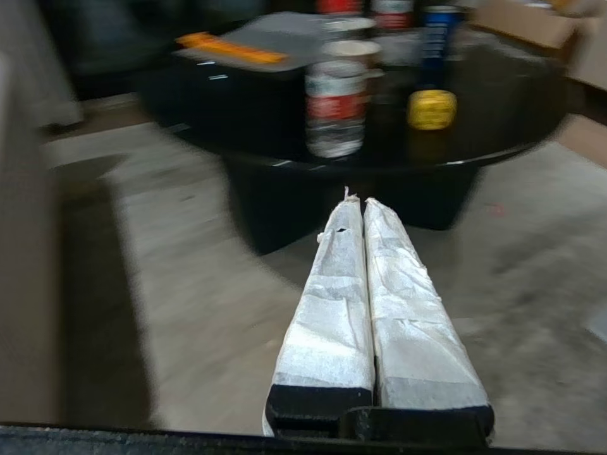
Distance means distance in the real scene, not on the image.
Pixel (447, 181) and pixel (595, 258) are 439 mm apart.
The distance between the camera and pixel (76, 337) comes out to 908 mm.
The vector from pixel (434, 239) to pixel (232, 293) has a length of 549 mm.
